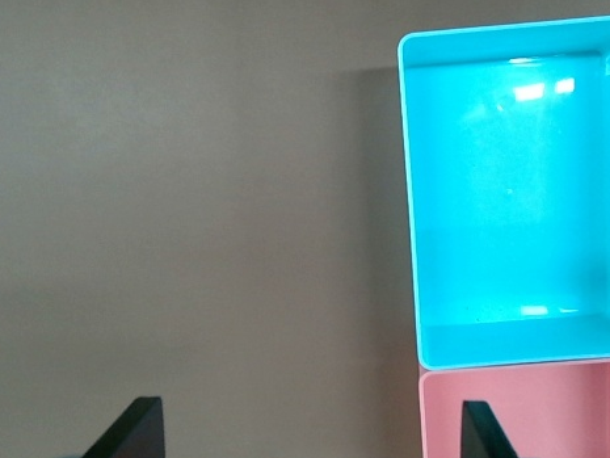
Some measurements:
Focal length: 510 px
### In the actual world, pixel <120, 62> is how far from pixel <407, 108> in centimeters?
32.8cm.

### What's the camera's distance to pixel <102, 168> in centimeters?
60.8cm.

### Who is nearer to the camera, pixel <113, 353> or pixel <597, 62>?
Pixel <597, 62>.

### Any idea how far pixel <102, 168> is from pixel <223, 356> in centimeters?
26.1cm.

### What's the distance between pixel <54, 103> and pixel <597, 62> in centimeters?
61.3cm.

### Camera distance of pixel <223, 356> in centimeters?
61.9cm.

